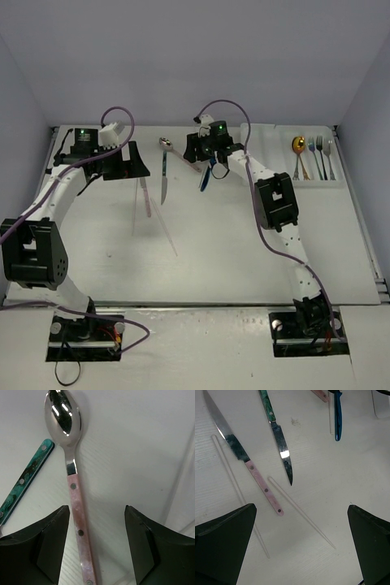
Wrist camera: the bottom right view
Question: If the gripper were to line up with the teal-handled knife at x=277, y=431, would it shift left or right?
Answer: left

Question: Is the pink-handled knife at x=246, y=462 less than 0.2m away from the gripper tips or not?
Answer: Yes

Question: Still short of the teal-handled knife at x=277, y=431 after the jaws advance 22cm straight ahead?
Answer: No

